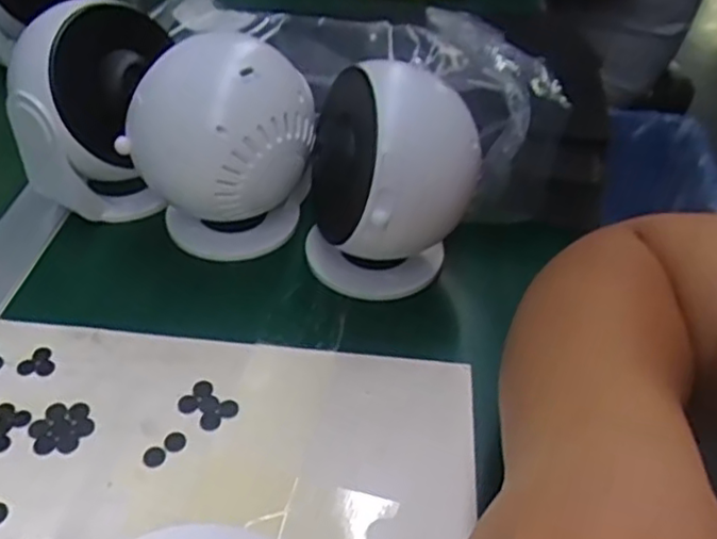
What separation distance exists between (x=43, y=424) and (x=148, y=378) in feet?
0.176

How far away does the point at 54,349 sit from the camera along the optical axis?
379 mm

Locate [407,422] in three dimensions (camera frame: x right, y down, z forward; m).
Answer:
(0.025, 0.078, 0.357)

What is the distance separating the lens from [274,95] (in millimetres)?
382

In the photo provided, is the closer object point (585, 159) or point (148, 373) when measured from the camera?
point (148, 373)

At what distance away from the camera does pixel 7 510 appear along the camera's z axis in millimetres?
311

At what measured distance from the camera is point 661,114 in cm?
92.6

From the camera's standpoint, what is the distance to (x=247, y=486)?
324mm

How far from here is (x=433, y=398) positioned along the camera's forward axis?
1.209ft

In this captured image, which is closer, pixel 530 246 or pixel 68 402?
pixel 68 402

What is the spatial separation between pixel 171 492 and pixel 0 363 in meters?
0.126

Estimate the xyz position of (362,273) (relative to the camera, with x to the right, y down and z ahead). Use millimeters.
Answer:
(2, 2, 423)

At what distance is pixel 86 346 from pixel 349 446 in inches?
6.09

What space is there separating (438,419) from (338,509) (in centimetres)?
7.2

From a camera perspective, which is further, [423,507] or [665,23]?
[665,23]

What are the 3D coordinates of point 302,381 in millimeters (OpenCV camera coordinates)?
(-30, 60, 373)

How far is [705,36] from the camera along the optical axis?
2.198m

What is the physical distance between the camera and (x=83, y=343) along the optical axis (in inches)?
15.10

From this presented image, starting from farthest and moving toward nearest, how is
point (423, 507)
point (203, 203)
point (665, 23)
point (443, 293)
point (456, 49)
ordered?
point (665, 23)
point (456, 49)
point (443, 293)
point (203, 203)
point (423, 507)

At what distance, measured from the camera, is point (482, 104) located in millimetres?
470

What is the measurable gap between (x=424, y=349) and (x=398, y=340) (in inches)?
0.63

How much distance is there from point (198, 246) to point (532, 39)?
601 millimetres

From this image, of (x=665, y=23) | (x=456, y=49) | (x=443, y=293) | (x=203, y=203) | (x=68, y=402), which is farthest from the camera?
(x=665, y=23)
